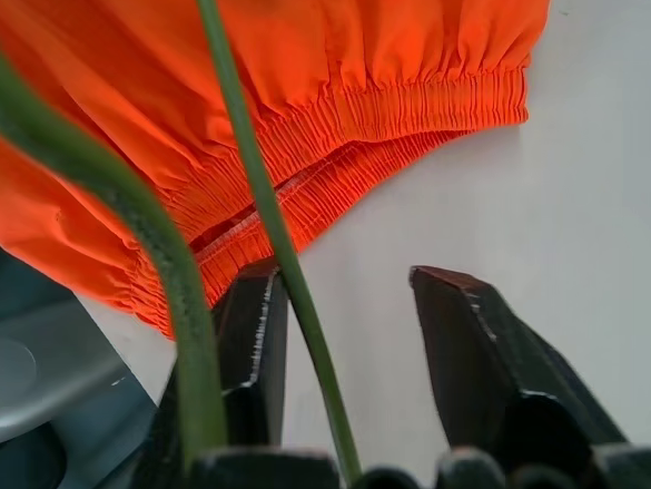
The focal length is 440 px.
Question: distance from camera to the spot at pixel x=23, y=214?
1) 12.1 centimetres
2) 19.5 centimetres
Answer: 2

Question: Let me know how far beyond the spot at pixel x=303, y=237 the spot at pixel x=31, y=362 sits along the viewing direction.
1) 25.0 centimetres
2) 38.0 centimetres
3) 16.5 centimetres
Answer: 3

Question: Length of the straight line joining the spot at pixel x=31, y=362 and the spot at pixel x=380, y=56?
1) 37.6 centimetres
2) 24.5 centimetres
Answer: 1

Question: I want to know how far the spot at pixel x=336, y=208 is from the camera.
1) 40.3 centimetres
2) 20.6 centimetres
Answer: 2

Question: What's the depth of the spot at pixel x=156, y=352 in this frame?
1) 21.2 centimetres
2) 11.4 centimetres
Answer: 1

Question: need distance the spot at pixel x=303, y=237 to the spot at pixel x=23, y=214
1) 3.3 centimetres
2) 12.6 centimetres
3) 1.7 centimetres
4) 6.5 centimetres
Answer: 2

